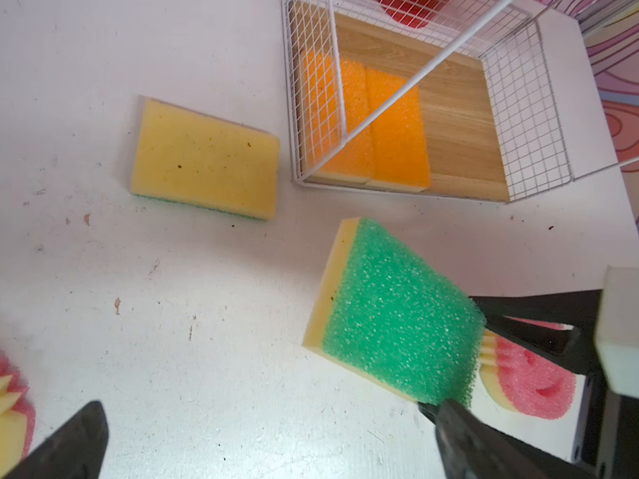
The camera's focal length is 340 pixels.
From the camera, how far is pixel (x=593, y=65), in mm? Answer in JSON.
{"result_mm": 747}
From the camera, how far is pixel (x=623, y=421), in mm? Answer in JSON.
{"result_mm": 164}
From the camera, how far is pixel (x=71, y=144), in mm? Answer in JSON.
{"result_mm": 227}
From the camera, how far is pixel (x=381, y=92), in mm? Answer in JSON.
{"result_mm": 355}
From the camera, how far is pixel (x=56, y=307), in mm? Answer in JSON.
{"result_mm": 206}
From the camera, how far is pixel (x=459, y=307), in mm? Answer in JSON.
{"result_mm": 212}
